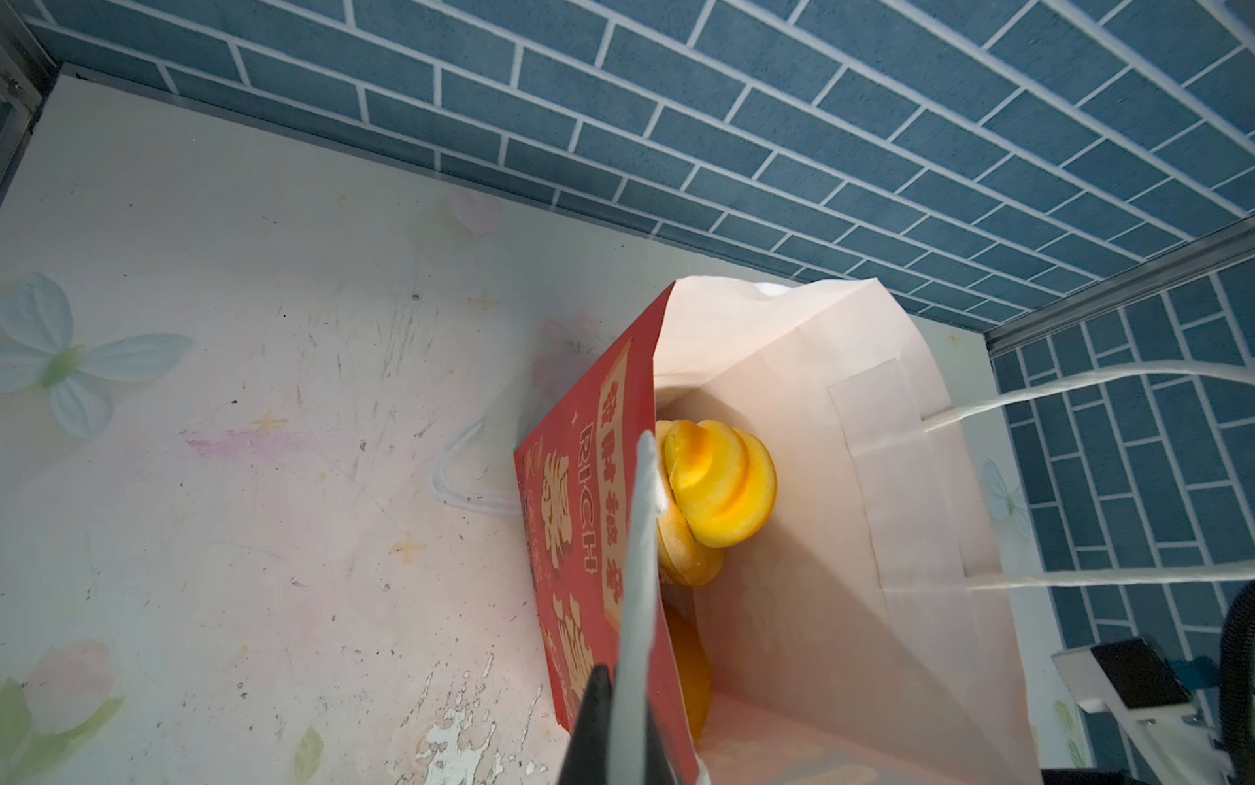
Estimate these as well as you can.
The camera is 0.390 m above the table.
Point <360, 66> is 0.070 m above the table.
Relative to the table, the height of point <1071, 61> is 0.277 m.
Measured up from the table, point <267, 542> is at 0.000 m.
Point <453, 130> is 0.043 m above the table.
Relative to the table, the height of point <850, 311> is 0.264 m.
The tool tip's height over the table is 0.291 m.
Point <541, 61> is 0.128 m above the table.
